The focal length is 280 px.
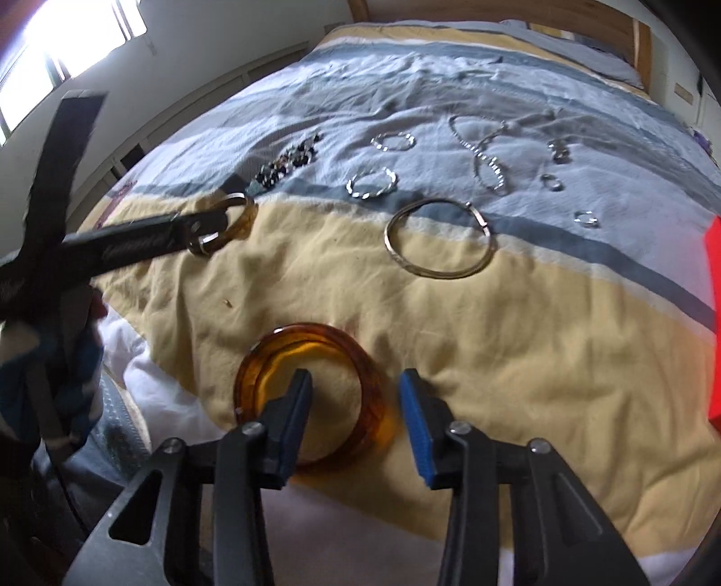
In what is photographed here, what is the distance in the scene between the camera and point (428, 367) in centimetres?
12.2

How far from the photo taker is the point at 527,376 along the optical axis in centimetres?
11.1

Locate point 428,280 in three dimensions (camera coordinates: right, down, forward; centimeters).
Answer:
(3.9, -1.3, 14.9)

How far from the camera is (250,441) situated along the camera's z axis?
6.7 centimetres

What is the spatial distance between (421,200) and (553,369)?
0.460 feet

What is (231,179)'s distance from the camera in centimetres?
25.8

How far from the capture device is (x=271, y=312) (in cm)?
15.3

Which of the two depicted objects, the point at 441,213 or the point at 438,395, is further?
the point at 441,213

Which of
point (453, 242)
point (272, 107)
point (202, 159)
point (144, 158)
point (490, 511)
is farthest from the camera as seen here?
point (144, 158)

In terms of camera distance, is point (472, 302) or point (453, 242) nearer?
point (472, 302)

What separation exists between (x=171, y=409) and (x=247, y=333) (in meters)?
0.077

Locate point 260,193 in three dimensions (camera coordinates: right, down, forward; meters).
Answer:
(-0.093, -0.107, 0.244)

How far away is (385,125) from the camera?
0.846 feet

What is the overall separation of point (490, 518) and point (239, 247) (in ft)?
0.705

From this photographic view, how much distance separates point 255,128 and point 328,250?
1.125ft

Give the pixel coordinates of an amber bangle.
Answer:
[315,392]

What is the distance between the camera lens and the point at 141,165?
52.1cm

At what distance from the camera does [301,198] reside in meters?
0.216
